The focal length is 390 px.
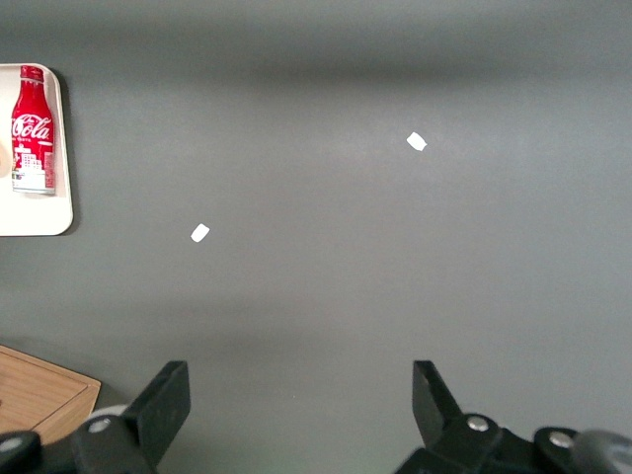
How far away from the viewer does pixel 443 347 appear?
2.028 feet

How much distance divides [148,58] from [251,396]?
1.728 ft

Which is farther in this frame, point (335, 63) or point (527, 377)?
point (527, 377)

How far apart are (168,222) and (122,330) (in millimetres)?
185

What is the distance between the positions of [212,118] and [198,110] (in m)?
0.022

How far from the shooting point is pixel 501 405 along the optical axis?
63.8 cm

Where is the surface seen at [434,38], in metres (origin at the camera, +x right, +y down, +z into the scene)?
(0.157, -0.276, 0.554)

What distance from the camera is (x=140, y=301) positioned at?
0.600m

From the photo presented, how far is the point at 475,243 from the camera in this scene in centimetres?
59.2

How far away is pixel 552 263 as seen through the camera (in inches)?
23.58

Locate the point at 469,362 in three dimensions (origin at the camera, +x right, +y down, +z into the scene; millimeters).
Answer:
(233, 204, 623)

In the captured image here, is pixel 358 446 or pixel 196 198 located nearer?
pixel 196 198

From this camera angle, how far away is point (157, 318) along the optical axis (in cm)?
60.4

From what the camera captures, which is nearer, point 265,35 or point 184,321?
point 265,35

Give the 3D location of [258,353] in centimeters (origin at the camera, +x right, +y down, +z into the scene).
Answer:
(-10.0, 18.7, 61.5)

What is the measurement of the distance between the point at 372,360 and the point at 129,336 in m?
0.380

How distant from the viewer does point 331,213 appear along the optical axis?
584 millimetres

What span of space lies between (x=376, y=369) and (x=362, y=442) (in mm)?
128

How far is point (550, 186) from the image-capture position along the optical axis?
1.909 feet

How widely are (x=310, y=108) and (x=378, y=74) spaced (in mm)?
107

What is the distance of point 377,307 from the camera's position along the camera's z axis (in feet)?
1.991
